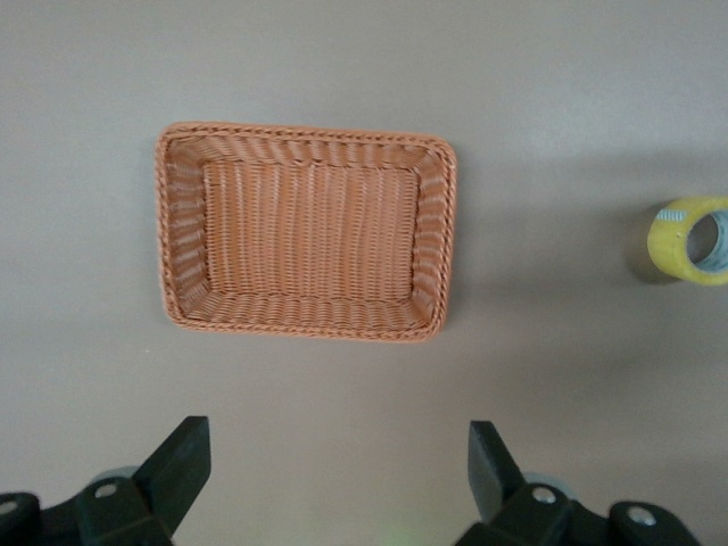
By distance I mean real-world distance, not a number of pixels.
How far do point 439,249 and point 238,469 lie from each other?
437mm

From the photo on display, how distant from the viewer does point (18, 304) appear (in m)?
0.597

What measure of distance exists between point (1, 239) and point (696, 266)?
918 mm

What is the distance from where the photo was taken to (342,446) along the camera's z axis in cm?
63.8

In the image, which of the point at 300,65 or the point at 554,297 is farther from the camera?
the point at 554,297

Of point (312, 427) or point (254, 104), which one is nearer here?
point (254, 104)

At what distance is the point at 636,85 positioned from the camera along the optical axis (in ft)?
1.781

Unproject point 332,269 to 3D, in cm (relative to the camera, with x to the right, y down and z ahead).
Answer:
(-4.6, -1.2, 58.4)

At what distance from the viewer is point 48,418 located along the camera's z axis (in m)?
0.630

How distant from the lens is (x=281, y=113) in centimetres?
54.9

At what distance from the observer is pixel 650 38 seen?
53.2 centimetres

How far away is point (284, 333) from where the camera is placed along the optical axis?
1.789 feet

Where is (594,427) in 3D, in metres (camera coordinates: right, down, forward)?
(0.327, 0.216, 0.632)

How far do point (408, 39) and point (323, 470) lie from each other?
59.5 cm

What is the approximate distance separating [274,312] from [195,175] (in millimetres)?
198

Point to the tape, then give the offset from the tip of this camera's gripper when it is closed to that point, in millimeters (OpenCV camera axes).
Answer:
(689, 240), offset (439, -112, 417)

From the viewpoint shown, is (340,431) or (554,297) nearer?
(554,297)

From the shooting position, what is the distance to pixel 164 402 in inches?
24.62
